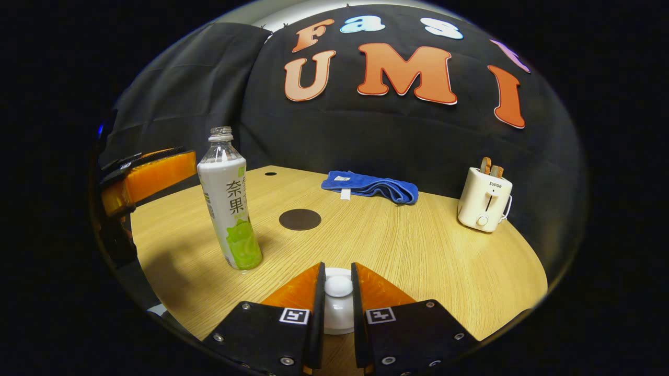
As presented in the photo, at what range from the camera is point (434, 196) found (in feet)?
1.696

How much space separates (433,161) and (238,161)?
21.69 inches

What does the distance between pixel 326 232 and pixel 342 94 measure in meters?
0.558

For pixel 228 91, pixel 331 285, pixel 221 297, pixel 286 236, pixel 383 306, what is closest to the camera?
pixel 383 306

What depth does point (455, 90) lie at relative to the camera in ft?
1.074

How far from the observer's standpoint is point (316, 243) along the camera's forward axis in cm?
27.7

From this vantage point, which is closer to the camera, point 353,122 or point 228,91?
point 353,122

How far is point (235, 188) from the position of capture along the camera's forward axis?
0.152 meters

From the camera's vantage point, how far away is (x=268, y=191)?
19.90 inches

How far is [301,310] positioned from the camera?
6.8 centimetres

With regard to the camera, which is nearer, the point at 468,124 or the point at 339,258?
the point at 339,258

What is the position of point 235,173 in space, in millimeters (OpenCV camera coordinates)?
(-101, -22, 147)

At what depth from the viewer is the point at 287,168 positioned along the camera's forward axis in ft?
2.647

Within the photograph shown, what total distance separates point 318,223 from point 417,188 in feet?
1.340

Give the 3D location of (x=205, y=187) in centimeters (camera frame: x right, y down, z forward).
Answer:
(-13.8, -0.6, 13.6)

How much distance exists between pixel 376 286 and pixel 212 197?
17.8 cm

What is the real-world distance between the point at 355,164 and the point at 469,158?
1.408 ft

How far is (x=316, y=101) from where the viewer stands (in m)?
0.592

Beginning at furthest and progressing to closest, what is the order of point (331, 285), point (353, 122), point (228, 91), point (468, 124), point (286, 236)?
point (228, 91)
point (353, 122)
point (468, 124)
point (286, 236)
point (331, 285)

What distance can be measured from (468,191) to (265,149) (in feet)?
3.045

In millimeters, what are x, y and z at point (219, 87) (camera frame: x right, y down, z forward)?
(-663, -673, 579)

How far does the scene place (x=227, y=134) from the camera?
140mm

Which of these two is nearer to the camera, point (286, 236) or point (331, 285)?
point (331, 285)
